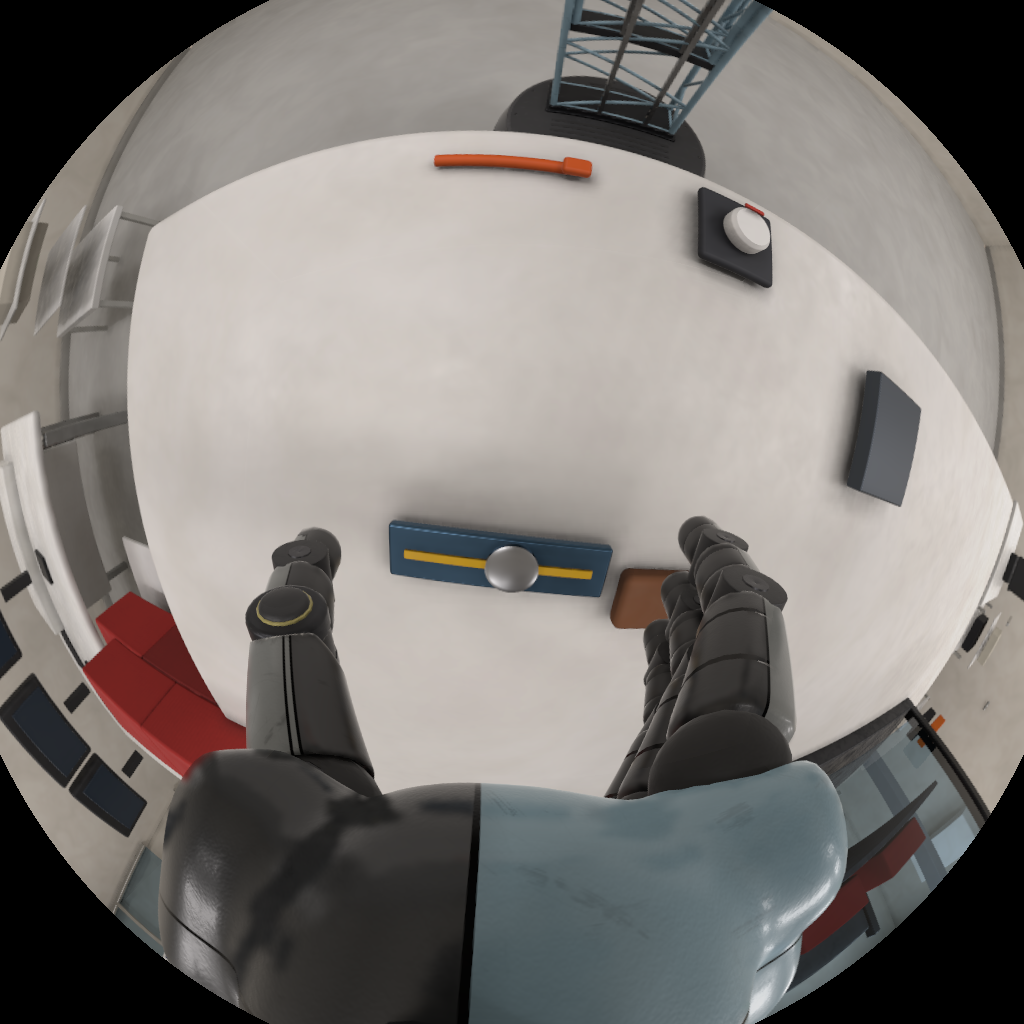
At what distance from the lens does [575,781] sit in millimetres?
453

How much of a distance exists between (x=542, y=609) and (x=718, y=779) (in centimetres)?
29.4

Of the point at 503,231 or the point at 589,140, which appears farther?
the point at 589,140

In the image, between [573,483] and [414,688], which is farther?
[414,688]

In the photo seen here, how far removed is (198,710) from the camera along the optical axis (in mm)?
426

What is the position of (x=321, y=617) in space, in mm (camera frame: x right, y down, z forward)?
(-58, 32, 89)

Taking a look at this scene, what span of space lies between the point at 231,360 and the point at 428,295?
21.1 cm

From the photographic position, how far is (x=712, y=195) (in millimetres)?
165

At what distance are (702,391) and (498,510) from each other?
0.667 ft

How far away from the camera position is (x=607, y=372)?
0.24m

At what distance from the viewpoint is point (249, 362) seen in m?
0.23

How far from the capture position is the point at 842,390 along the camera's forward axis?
9.16 inches

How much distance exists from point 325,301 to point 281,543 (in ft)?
0.78

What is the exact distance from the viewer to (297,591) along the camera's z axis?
92 mm

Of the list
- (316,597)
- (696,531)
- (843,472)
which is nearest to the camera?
(316,597)

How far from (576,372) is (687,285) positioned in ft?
0.43

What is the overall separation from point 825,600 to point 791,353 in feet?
1.13

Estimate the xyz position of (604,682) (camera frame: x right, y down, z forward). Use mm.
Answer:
(108, 200, 356)

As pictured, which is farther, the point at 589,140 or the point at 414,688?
the point at 589,140

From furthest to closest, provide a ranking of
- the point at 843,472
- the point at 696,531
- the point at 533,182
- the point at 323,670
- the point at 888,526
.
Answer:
the point at 888,526, the point at 843,472, the point at 533,182, the point at 696,531, the point at 323,670

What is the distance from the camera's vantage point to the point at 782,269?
0.20 m

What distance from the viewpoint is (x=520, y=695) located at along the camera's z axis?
36.3 centimetres

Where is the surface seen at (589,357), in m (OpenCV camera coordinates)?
(0.060, -0.119, 0.240)
